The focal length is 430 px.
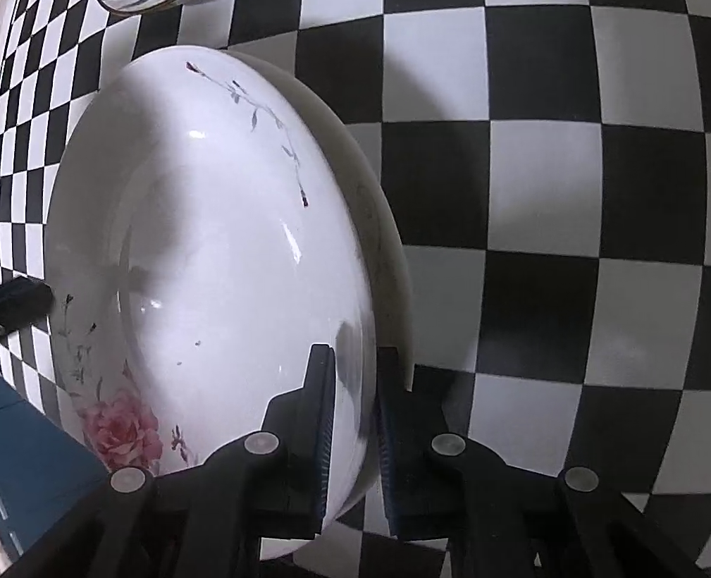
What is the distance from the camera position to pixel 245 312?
15.1cm

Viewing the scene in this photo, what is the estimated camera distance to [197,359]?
6.48 inches

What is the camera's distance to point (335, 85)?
0.156 meters

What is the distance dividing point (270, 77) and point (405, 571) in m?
0.211

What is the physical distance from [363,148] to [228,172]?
0.050 m

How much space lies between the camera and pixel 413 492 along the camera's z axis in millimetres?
70

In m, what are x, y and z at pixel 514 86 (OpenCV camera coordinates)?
(0.055, -0.068, 0.130)

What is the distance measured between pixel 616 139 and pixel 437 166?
2.53 inches

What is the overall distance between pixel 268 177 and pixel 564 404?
0.129 metres

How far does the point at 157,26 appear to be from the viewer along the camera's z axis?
0.192 meters

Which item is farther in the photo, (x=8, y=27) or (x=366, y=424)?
(x=8, y=27)

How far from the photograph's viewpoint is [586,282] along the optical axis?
131 mm

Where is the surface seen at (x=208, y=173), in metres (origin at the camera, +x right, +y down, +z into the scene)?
(-0.054, -0.042, 0.149)

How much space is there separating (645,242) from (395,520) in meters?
0.117

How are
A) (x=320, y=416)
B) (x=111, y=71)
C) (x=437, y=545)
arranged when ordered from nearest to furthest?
(x=320, y=416) → (x=437, y=545) → (x=111, y=71)

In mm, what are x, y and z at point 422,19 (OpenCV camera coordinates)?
(25, -99, 138)

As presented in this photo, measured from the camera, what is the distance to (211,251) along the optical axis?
15.5 cm

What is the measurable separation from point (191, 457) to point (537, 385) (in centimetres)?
14.1

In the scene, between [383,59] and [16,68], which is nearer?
[383,59]

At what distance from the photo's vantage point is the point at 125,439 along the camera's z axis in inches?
7.00

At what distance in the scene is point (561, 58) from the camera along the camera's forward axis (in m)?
0.121

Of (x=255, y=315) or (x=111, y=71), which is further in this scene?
(x=111, y=71)

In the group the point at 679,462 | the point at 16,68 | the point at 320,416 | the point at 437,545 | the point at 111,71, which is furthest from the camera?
the point at 16,68
